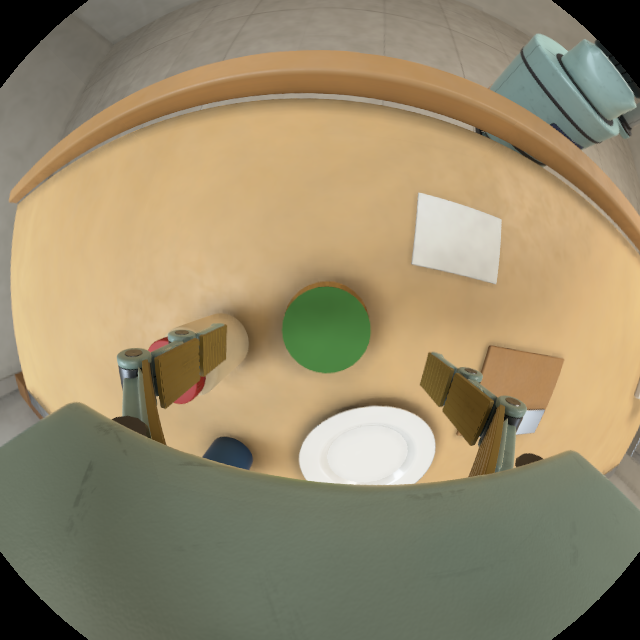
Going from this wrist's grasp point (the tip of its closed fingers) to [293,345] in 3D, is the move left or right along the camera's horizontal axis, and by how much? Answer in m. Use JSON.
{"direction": "left", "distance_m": 0.036}

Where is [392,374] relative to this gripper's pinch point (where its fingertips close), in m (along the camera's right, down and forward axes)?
(0.094, 0.044, 0.115)

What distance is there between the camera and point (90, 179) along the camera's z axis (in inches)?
11.32

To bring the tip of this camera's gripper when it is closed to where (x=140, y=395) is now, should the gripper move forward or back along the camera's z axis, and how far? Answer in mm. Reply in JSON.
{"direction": "back", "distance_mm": 127}

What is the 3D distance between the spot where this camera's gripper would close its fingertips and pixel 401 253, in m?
0.174

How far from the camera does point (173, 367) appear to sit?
118 millimetres

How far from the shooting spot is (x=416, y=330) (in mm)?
299

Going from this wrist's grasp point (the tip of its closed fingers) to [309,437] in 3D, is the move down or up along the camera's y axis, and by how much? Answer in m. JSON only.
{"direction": "down", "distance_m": 0.141}

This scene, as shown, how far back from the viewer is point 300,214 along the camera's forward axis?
0.284 metres

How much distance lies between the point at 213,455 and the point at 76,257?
0.524m

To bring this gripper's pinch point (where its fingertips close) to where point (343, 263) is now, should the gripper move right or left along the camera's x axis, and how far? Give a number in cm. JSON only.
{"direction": "right", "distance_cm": 2.4}

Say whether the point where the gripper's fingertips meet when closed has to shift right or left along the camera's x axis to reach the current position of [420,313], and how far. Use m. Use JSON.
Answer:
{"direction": "right", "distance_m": 0.127}

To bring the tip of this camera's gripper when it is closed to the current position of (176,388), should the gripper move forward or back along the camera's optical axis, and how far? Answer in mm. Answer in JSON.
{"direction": "back", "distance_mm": 76}

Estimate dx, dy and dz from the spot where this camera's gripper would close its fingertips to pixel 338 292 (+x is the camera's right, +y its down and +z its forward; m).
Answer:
(0.014, -0.061, 0.057)

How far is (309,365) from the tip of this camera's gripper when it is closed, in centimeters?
8.0

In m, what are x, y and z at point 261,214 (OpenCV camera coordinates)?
(-0.077, -0.139, 0.287)

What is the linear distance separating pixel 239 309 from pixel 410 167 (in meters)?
0.306

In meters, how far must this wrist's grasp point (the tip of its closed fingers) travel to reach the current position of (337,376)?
0.131

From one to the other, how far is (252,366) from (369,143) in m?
0.354

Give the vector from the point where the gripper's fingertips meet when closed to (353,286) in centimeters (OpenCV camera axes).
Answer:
(3.6, -7.4, 9.8)
